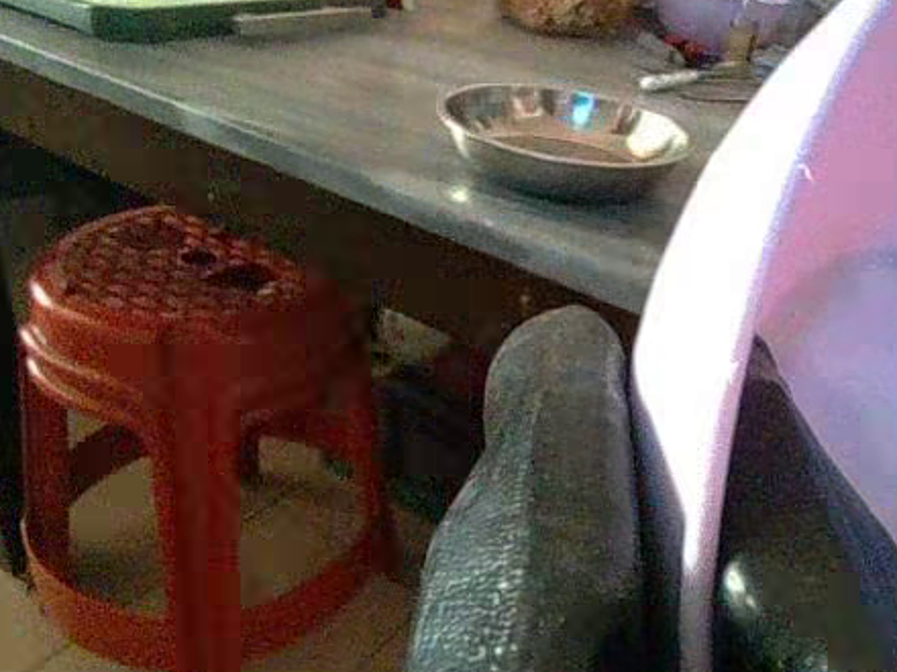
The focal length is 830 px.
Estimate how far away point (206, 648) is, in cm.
77.4
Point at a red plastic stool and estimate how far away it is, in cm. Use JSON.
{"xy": [188, 353], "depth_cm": 66.9}
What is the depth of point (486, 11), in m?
0.74
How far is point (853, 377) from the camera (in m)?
0.13
